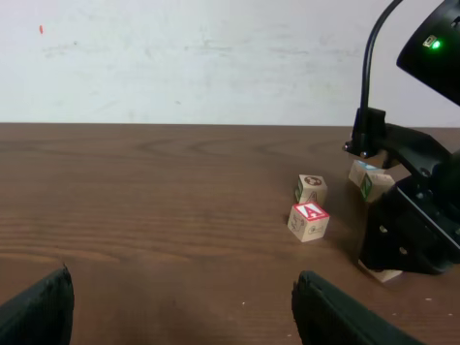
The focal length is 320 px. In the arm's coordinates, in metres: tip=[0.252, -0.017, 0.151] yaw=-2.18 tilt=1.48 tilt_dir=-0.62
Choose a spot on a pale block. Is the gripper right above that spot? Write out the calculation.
Pale block: pixel (377, 184)
Spot straight below the gripper: below the image
Offset right in the image ≈ 0.248 m
Offset up in the image ≈ 0.265 m
Image right, in the arm's axes = (cos(yaw), sin(yaw)) = (cos(-2.18), sin(-2.18)) = (-0.572, -0.820)
Image up, in the arm's axes = (-sin(yaw), cos(yaw)) = (0.820, -0.572)
Move = offset right × image right + offset up × image up = 0.248 × (-0.572, -0.820) + 0.265 × (0.820, -0.572) = (0.075, -0.355) m
Goal = tip + move = (0.252, -0.017) + (0.075, -0.355) = (0.327, -0.372) m
Length of the move = √(0.075² + (-0.355)²) = 0.363 m
Lined up (within 0.02 m)? 0.363 ≥ 0.02, so no
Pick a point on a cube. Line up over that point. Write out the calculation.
Cube: pixel (308, 223)
Spot straight below the gripper: below the image
Offset right in the image ≈ 0.137 m
Offset up in the image ≈ 0.190 m
Image right, in the arm's axes = (cos(yaw), sin(yaw)) = (cos(-2.18), sin(-2.18)) = (-0.572, -0.820)
Image up, in the arm's axes = (-sin(yaw), cos(yaw)) = (0.820, -0.572)
Move = offset right × image right + offset up × image up = 0.137 × (-0.572, -0.820) + 0.190 × (0.820, -0.572) = (0.077, -0.221) m
Goal = tip + move = (0.252, -0.017) + (0.077, -0.221) = (0.329, -0.238) m
Length of the move = √(0.077² + (-0.221)²) = 0.234 m
Lined up to begin with (within 0.02 m)? 0.234 ≥ 0.02, so no
